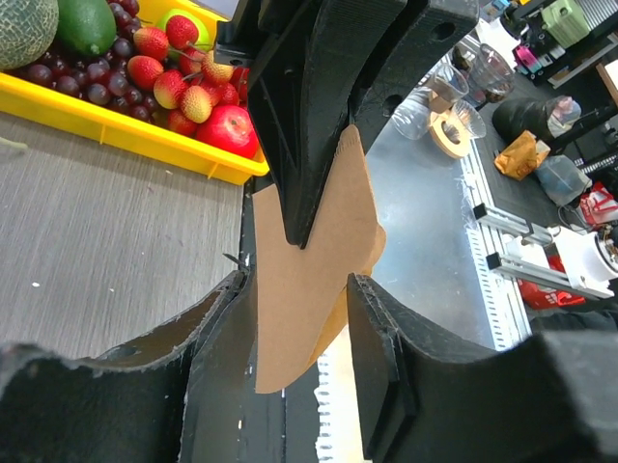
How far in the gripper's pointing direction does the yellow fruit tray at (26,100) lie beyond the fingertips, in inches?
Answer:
~9.9 in
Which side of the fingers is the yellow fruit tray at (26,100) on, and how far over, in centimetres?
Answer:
left by 26.8 cm
